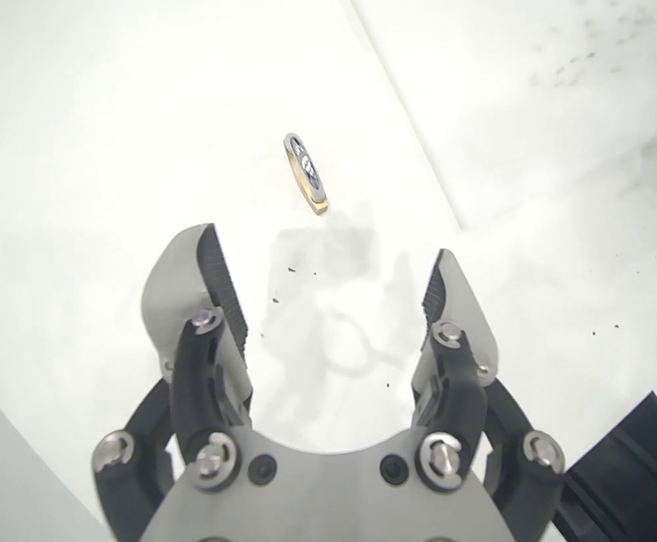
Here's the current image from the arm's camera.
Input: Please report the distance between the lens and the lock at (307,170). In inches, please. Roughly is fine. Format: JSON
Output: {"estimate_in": 6}
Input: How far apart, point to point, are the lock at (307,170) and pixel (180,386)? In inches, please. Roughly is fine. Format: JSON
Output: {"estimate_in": 4}
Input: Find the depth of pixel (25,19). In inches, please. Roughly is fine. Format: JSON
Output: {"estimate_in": 7}
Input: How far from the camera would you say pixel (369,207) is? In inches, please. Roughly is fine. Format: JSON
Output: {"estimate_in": 8}
